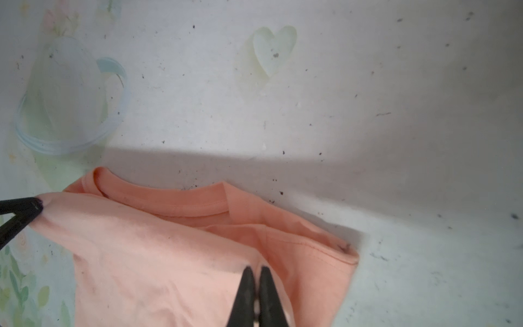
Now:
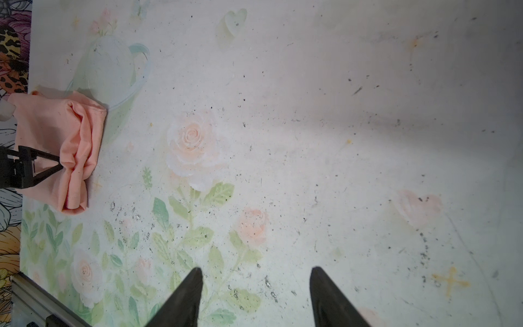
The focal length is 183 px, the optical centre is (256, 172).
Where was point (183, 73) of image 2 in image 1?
[179, 121]
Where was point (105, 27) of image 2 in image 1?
[63, 23]
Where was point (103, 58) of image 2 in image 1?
[62, 71]
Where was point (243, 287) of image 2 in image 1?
out of view
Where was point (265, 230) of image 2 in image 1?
out of view
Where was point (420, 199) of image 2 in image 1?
out of view
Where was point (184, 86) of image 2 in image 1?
[180, 143]
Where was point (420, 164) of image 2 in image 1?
out of view
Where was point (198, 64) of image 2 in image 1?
[204, 113]
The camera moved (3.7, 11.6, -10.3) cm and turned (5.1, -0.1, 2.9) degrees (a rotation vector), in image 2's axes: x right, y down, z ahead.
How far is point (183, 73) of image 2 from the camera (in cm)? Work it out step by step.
In image 1: (179, 121)
Lens distortion: small, but non-square pixels can throw off triangulation
Estimated depth ~ 27.8 cm
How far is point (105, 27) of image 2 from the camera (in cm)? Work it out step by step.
In image 1: (63, 23)
Lens distortion: small, but non-square pixels can throw off triangulation
Estimated depth ~ 34.6 cm
